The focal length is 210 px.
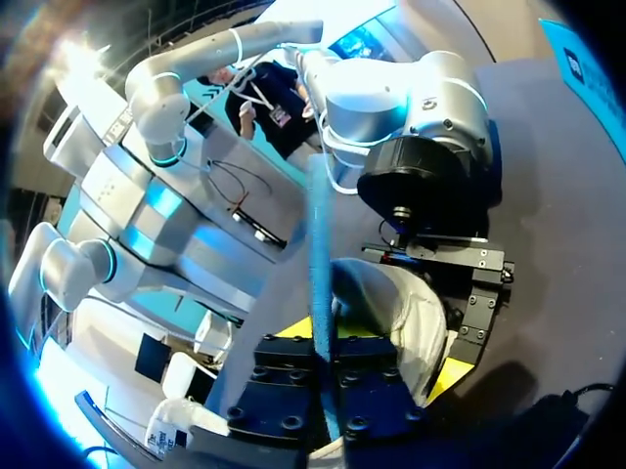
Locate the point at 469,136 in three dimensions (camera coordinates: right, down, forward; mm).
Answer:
(118, -87, 125)

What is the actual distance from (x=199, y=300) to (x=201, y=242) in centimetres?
25.3

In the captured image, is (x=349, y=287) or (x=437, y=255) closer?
(x=349, y=287)

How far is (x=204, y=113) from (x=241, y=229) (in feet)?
6.423

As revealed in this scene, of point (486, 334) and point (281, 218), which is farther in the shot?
point (281, 218)

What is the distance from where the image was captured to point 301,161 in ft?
3.623

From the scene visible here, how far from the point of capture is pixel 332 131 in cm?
27.2

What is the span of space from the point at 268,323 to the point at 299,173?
2.309m

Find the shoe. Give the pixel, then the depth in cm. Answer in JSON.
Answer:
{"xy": [391, 304], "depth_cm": 9.1}

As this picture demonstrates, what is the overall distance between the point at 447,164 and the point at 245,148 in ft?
7.770

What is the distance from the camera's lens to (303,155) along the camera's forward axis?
3.579ft

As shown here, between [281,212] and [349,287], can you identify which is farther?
[281,212]

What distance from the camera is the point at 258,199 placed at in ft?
7.160

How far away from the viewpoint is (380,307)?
90 millimetres

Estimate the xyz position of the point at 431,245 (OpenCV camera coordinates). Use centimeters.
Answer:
(7.4, 0.4, 13.2)

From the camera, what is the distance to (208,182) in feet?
1.898

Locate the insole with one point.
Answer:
(321, 253)

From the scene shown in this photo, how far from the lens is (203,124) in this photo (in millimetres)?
1719

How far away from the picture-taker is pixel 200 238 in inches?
22.81
